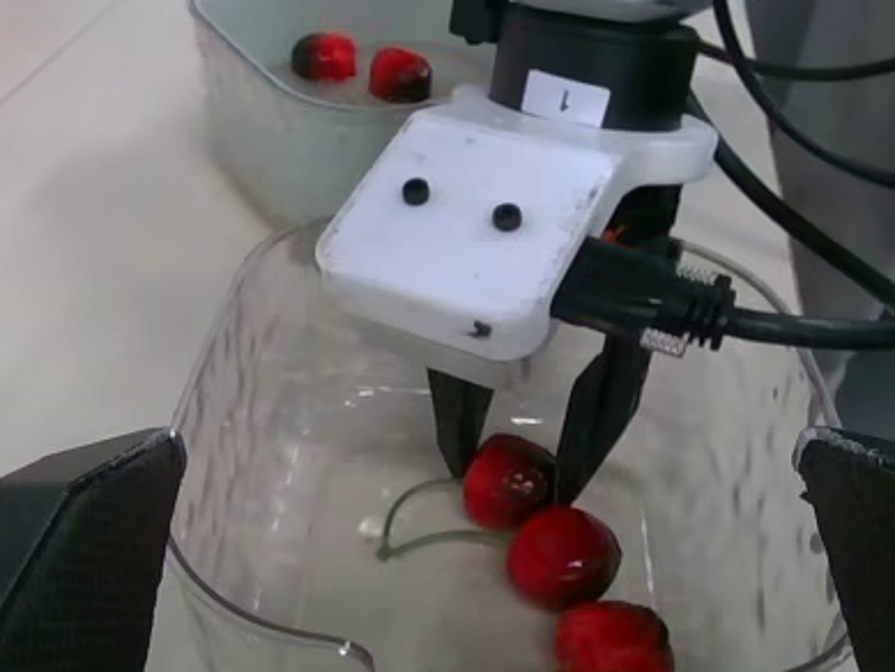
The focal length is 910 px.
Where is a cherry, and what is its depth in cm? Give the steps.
Location: (509, 479)
Opposite edges: (487, 528), (531, 442)
Span in the image = sqrt((531 - 487)^2 + (528 - 442)^2) = 97 px
Physical span ≈ 2.9 cm
Depth = focal length * physical span / span in the image = 910 * 2.9 / 97 = 27.2 cm
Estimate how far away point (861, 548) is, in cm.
8.8
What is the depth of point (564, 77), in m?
0.203
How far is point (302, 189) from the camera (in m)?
0.357
